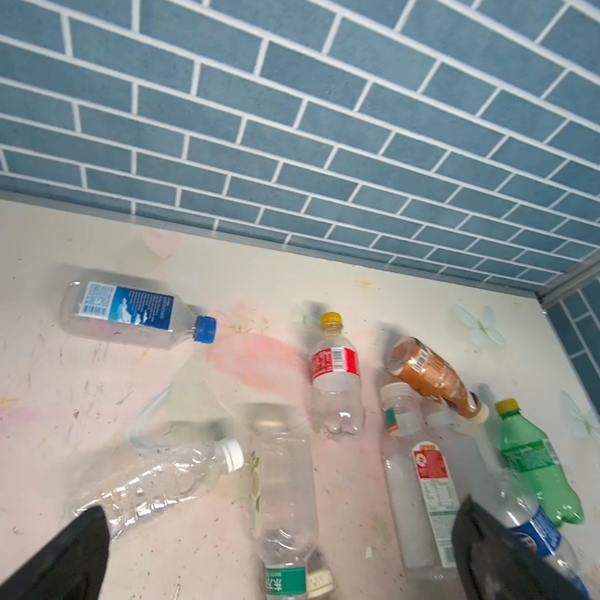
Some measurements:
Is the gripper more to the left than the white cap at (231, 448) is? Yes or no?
no
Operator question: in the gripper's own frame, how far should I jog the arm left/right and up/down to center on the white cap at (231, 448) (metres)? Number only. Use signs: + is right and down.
-0.045, 0.189
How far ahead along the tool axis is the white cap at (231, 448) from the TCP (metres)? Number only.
0.207
